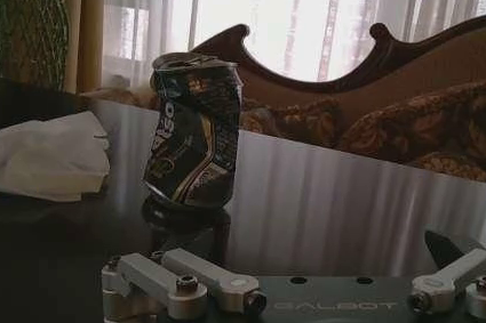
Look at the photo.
Operator: Please estimate the real-world length of the can, taking its longest visible dimension. Measure in cm.
Robot: 9.8 centimetres
Operator: What's the distance to the can from the camera position? Measure in cm.
Robot: 28.6 centimetres
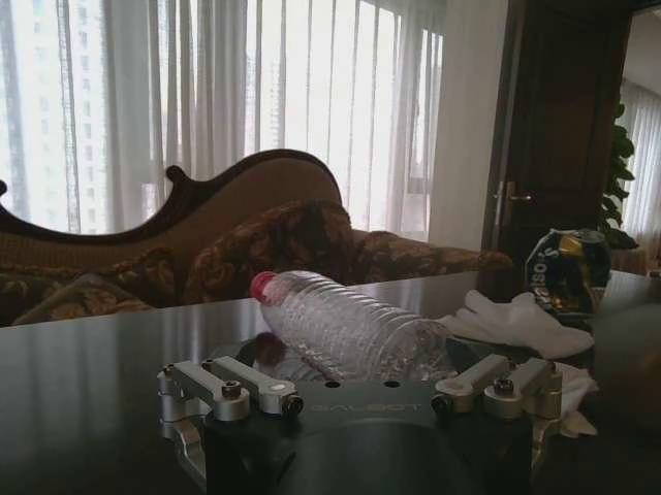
Operator: What's the distance to the crushed can from the camera position? Measure in cm.
Robot: 44.0 centimetres
